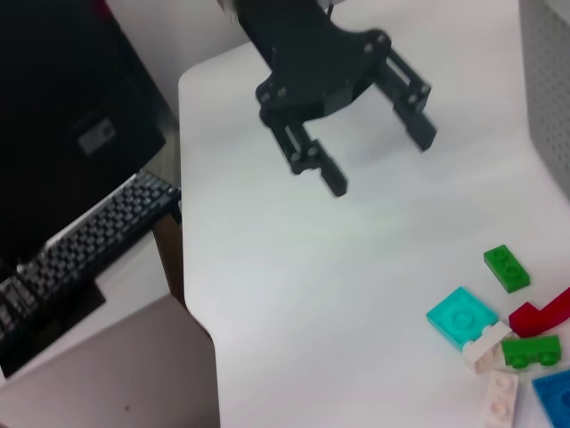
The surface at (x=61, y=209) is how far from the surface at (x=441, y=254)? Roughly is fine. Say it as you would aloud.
fifty-seven centimetres
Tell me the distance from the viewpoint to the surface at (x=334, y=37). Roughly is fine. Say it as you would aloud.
thirty-four centimetres
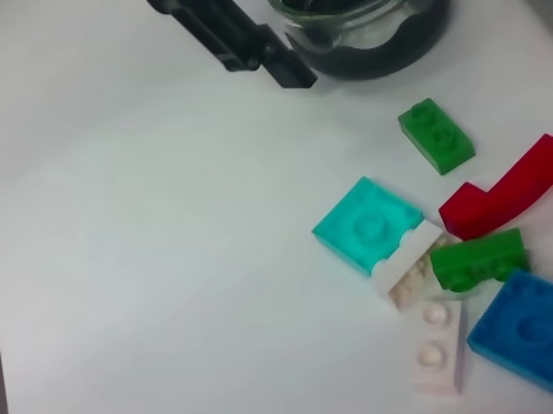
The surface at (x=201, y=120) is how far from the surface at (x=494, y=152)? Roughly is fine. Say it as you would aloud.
fifteen centimetres
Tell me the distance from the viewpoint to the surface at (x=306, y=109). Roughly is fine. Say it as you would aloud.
forty centimetres
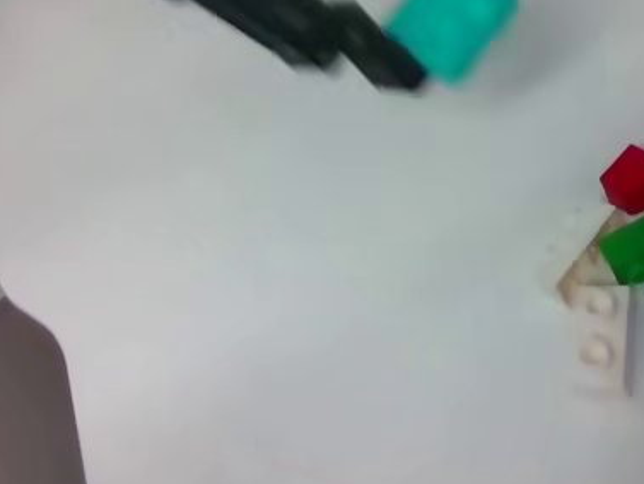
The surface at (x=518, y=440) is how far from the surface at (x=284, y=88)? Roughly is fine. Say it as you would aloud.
nineteen centimetres
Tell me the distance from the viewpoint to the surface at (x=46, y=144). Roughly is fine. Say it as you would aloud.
forty-eight centimetres
